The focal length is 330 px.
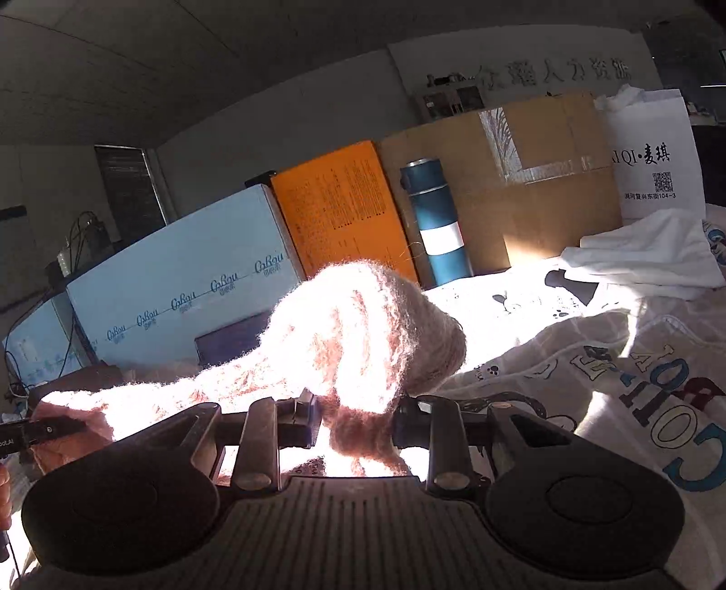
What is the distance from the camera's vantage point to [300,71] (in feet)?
11.296

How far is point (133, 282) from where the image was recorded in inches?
21.15

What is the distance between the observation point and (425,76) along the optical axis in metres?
3.338

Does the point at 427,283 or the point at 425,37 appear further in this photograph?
the point at 425,37

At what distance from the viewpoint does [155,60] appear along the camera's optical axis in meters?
1.932

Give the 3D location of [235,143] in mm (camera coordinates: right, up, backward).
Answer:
(-1422, 1975, -3713)

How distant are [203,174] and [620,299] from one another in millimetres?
4458

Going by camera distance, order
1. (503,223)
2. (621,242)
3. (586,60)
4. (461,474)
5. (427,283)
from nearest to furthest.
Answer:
(461,474)
(621,242)
(503,223)
(427,283)
(586,60)

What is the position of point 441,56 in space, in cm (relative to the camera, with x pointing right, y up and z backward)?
(110.8, 300.3, -321.6)

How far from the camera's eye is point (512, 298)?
40.3 centimetres

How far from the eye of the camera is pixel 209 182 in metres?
3.865

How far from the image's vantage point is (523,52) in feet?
10.023

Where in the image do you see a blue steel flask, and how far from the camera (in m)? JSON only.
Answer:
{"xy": [438, 226], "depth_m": 0.487}

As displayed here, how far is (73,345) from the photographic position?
570 mm

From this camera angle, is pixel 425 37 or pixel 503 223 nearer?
pixel 503 223

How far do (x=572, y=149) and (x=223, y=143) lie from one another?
419.2 cm

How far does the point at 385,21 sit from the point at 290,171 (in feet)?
11.519

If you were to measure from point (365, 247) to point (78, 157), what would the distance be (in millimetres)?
3704
